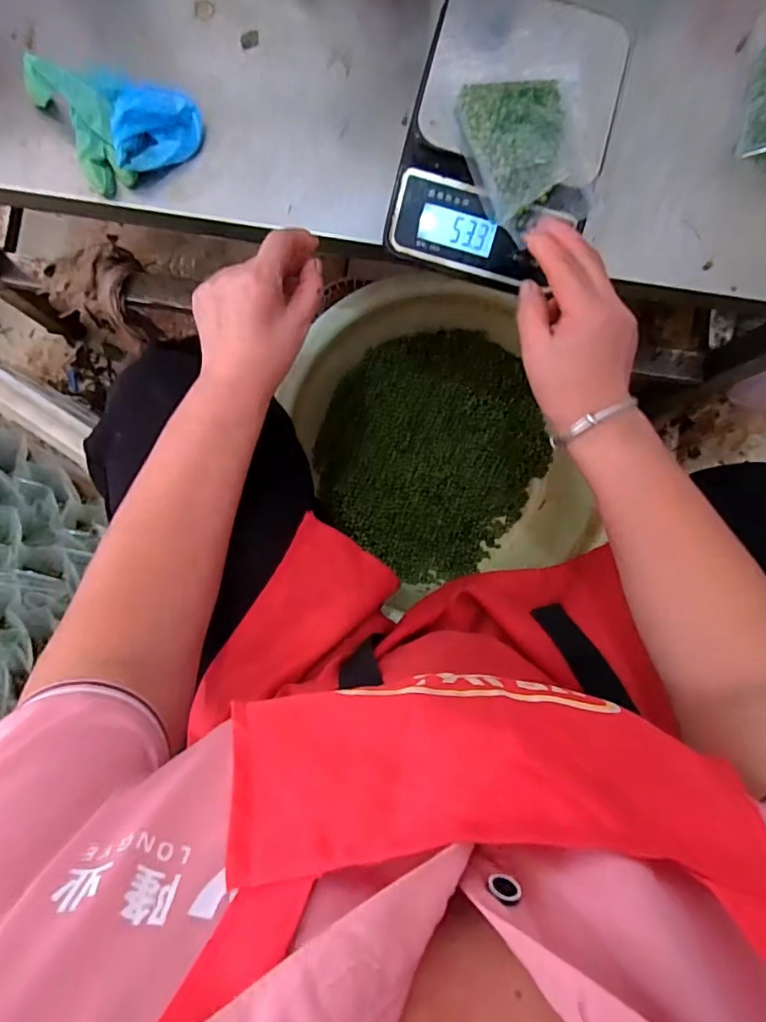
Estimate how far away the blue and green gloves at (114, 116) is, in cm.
42.2
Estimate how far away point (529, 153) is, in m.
0.38
